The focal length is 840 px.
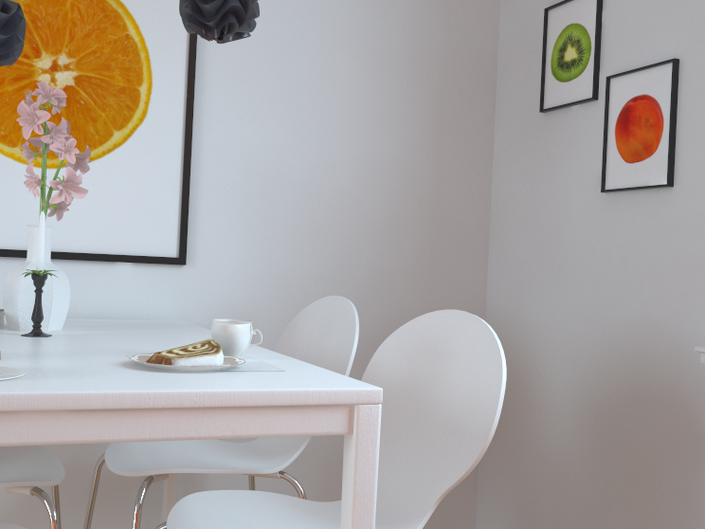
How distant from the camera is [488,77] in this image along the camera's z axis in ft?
9.41

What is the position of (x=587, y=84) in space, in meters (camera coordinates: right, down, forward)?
(0.67, -0.52, 2.45)

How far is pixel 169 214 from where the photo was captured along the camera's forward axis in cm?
241

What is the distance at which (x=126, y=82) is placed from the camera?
235cm

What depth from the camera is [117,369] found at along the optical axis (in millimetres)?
1309

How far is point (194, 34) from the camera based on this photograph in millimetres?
2423

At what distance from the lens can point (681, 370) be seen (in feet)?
6.90

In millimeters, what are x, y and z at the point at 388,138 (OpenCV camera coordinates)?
(113, -404, 2712)

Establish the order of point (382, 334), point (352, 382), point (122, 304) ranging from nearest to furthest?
1. point (352, 382)
2. point (122, 304)
3. point (382, 334)

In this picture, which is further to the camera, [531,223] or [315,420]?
[531,223]

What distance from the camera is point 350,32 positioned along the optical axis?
2649 millimetres

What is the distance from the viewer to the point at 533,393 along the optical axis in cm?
262

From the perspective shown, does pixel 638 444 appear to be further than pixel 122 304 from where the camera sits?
No

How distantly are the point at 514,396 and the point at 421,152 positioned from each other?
33.2 inches

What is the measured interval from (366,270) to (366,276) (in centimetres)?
2

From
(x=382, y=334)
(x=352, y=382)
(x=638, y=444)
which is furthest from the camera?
(x=382, y=334)

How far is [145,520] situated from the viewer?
2.40 metres

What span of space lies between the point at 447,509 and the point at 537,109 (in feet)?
4.40

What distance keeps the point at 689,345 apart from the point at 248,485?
131 cm

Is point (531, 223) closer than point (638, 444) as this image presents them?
No

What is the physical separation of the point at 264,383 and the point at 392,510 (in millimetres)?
585

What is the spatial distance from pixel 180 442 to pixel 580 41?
1.61 m

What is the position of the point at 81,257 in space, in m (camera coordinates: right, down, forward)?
(-0.75, -0.02, 2.30)
